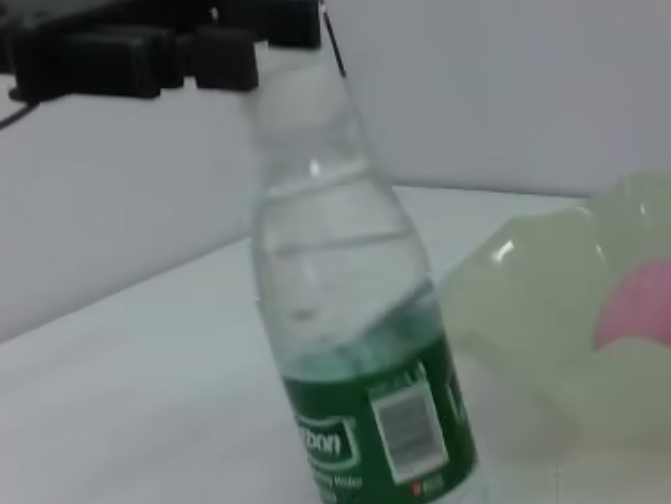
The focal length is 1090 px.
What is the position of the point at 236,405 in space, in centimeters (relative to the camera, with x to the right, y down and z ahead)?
(-5.3, 8.3, 58.6)

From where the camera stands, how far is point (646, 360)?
36.4 cm

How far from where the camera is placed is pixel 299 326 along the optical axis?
35.4 cm

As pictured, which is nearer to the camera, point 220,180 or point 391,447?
point 391,447

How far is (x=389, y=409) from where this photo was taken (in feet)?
1.168

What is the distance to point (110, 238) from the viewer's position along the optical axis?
0.914 metres

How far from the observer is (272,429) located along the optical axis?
0.542 meters

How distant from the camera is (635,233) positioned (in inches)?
20.92

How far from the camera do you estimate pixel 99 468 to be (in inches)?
22.06

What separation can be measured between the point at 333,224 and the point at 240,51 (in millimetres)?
61

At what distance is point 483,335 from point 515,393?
4.1 centimetres

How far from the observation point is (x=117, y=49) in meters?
0.327

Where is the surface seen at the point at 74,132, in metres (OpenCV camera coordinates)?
(-0.208, -0.095, 0.889)

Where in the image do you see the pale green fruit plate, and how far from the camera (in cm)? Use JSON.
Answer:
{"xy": [529, 292], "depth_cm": 51.1}

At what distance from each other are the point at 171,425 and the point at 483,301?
7.68 inches

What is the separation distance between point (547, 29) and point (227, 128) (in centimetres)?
32.1

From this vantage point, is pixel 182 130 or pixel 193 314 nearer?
pixel 193 314

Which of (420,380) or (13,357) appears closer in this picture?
(420,380)

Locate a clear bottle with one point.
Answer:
(369, 382)
